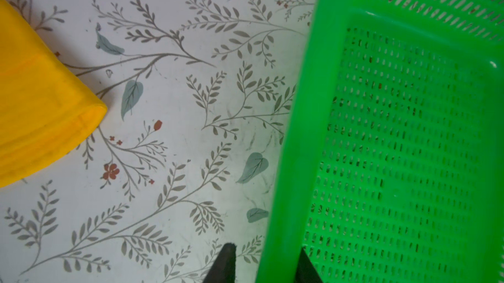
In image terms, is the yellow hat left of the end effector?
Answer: yes
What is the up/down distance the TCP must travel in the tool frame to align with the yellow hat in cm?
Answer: up by 4.9 centimeters
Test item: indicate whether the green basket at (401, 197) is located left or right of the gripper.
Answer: right
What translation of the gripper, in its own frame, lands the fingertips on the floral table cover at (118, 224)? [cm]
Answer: left by 11.7 centimeters, down by 3.2 centimeters, forward by 4.9 centimeters
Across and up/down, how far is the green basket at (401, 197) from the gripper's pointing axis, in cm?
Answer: right by 12.9 centimeters, down by 2.7 centimeters
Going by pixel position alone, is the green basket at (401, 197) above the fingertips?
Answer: yes
